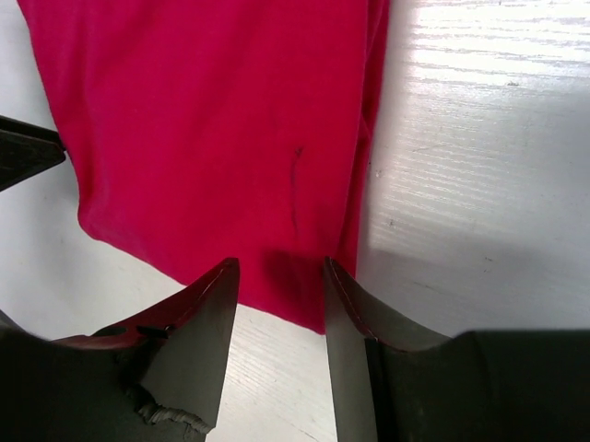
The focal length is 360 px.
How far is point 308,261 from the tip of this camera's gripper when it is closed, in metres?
0.015

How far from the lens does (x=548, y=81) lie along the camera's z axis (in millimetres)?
115

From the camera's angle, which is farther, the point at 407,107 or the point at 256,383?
the point at 256,383

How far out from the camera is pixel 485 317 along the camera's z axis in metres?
0.148

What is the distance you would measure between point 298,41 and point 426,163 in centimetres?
6.7

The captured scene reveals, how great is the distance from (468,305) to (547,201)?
2.03 inches

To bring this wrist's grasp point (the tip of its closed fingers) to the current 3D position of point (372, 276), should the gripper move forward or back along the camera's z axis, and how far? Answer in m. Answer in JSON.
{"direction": "forward", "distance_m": 0.023}

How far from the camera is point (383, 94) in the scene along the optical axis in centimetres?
14.6

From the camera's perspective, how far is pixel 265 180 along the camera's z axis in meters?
0.152

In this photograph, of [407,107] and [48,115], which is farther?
[48,115]

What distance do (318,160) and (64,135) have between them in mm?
181

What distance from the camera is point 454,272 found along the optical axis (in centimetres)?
15.0

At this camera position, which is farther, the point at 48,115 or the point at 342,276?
the point at 48,115

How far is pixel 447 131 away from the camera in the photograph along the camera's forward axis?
13.6 centimetres

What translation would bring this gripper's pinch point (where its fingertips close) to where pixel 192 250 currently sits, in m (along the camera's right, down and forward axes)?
(-0.046, -0.005, 0.034)

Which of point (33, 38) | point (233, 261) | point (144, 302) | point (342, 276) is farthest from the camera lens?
point (144, 302)

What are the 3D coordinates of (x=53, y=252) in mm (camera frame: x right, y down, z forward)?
(-260, 28, 383)

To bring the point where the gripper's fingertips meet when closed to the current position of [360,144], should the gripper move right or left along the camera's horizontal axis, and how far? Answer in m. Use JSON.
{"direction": "right", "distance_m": 0.033}

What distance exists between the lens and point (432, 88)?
0.443ft

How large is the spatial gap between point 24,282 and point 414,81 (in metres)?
0.533

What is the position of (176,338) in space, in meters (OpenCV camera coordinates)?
(-0.024, 0.022, 0.072)

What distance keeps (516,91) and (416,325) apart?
0.302 ft

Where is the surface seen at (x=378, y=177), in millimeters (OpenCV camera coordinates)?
(36, -21, 157)

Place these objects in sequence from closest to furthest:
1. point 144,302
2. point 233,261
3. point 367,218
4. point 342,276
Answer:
1. point 342,276
2. point 233,261
3. point 367,218
4. point 144,302

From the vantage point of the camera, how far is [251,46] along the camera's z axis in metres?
0.138

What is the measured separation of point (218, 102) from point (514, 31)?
111mm

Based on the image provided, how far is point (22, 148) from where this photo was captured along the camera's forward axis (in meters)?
0.219
